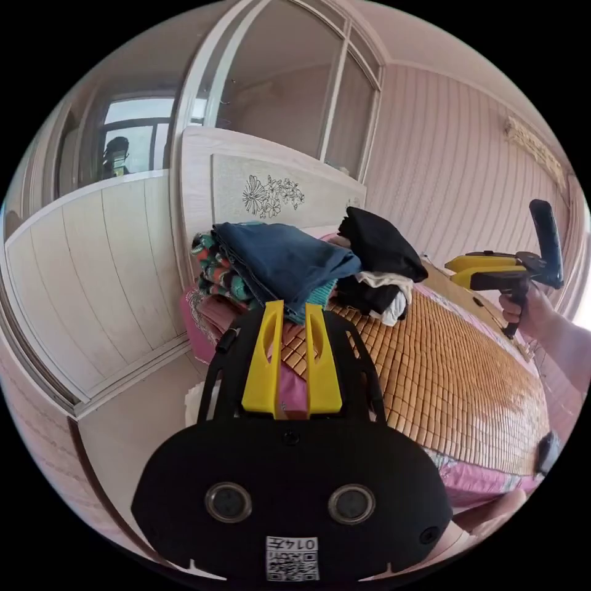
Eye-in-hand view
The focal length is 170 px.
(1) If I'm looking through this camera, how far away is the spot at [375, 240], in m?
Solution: It's roughly 0.468 metres from the lens.
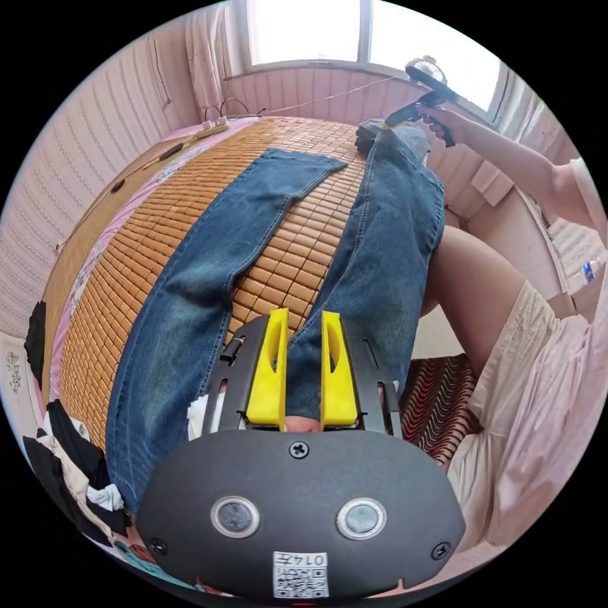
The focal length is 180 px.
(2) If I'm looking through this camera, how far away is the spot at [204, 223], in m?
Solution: It's roughly 0.357 metres from the lens.
